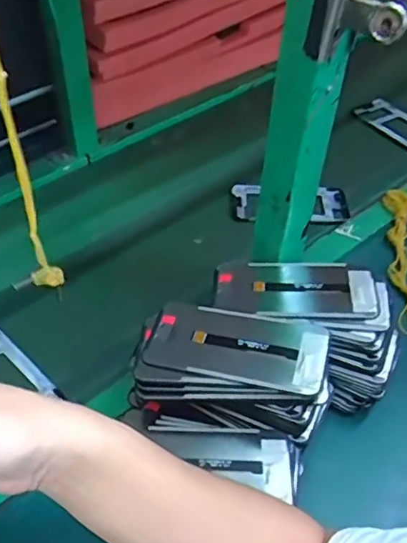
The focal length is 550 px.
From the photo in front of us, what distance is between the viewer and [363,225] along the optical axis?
2.476 ft

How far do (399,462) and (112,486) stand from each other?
34.3 cm

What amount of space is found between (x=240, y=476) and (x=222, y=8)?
2.418 feet

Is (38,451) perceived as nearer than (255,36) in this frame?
Yes

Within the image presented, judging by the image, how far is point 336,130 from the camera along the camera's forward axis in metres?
0.888

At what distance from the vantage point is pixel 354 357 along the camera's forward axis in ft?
1.723

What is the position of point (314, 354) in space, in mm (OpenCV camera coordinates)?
(95, 71, 480)

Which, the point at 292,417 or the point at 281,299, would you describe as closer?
the point at 292,417

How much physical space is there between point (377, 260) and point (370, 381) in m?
0.232

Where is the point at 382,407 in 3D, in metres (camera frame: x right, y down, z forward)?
(0.179, 0.137, 0.564)

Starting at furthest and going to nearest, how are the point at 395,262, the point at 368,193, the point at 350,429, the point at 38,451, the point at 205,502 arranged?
1. the point at 368,193
2. the point at 395,262
3. the point at 350,429
4. the point at 205,502
5. the point at 38,451

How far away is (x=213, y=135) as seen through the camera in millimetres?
935

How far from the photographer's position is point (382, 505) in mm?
501

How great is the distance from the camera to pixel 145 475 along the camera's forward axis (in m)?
0.298

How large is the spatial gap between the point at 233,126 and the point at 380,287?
47.3cm

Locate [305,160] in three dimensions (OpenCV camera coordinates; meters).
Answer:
(0.092, -0.100, 0.510)

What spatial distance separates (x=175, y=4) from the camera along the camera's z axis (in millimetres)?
960

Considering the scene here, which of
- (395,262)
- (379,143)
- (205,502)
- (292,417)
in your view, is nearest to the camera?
(205,502)

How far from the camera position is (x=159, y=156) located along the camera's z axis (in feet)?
3.035

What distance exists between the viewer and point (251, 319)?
51.7cm

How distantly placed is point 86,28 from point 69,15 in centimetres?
4.2

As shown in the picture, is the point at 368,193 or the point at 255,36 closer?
the point at 368,193

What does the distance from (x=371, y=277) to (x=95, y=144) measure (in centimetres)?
48.0
